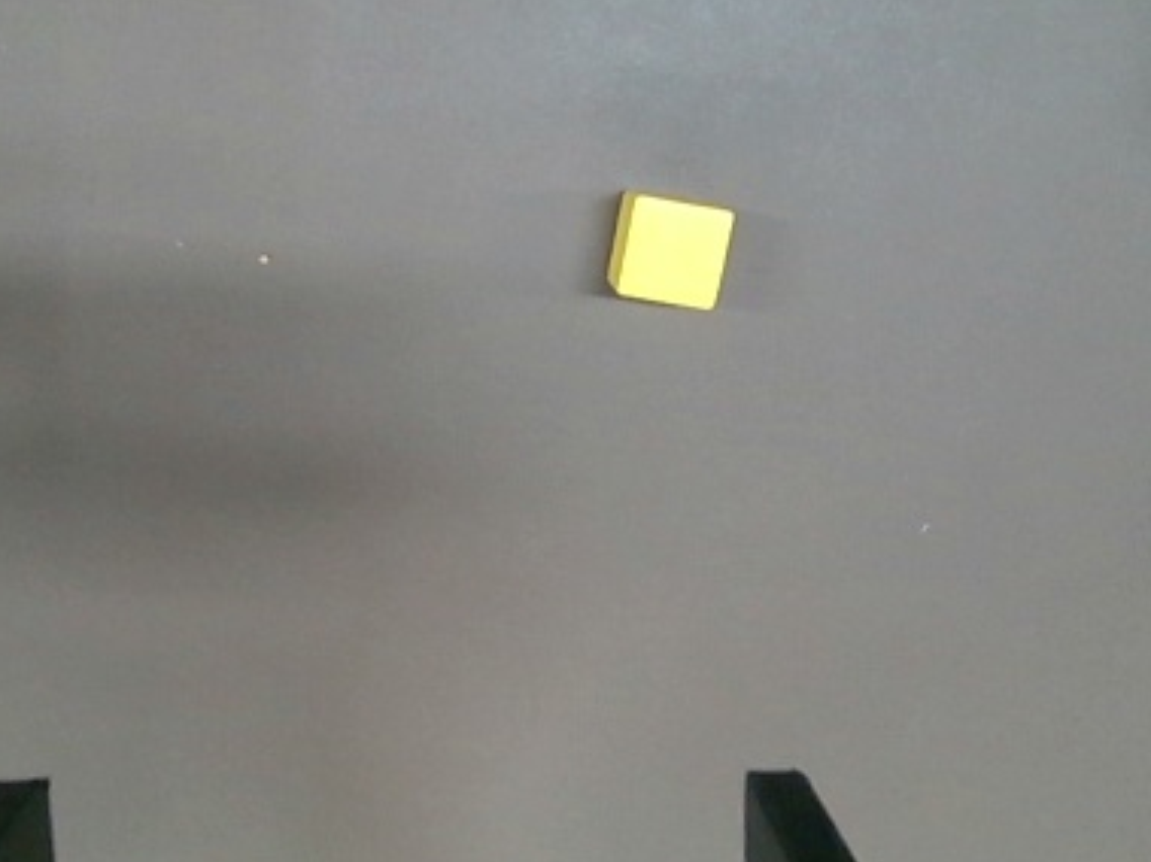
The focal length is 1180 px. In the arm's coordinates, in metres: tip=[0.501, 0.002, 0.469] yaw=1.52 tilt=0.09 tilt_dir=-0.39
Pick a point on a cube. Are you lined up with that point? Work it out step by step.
Cube: at (675, 253)
Where the gripper would land: (474, 305)
Gap right in the picture ~ 0.101 m
Gap up in the picture ~ 0.030 m
Picture right, in the arm's axes = (cos(yaw), sin(yaw)) = (cos(1.52), sin(1.52)) = (0.051, 0.999)
Picture up, in the arm's axes = (-sin(yaw), cos(yaw)) = (-0.999, 0.051)
Move = gap right * picture right + gap up * picture up = 0.101 * (0.051, 0.999) + 0.030 * (-0.999, 0.051) = (-0.025, 0.102) m
Goal = tip + move = (0.501, 0.002) + (-0.025, 0.102) = (0.476, 0.104) m
Length of the move = sqrt((-0.025)**2 + 0.102**2) = 0.105 m
Lined up (within 0.02 m)? 0.105 >= 0.02, so no
